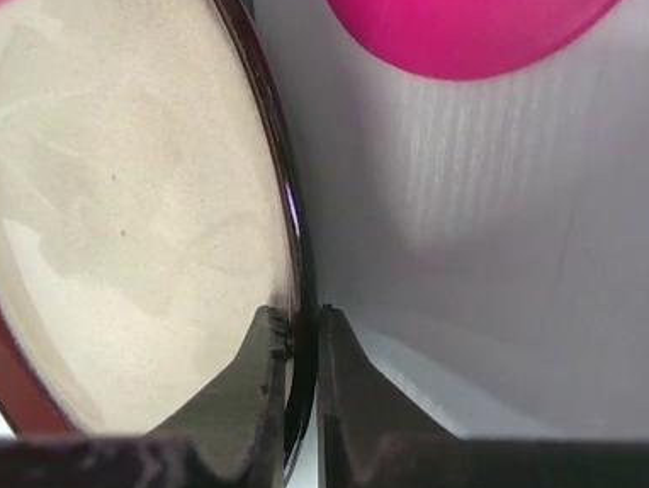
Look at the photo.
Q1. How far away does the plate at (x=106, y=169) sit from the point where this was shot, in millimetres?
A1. Somewhere near 185 millimetres.

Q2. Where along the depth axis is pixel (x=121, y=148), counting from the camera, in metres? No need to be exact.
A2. About 0.18 metres from the camera.

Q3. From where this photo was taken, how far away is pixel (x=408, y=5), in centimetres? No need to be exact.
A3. I'd estimate 12 centimetres.

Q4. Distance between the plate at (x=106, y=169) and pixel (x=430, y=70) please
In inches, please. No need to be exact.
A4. Roughly 4 inches in a straight line.

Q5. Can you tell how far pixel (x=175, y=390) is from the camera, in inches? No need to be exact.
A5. Approximately 7 inches.

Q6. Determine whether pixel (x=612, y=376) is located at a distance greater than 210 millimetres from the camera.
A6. no

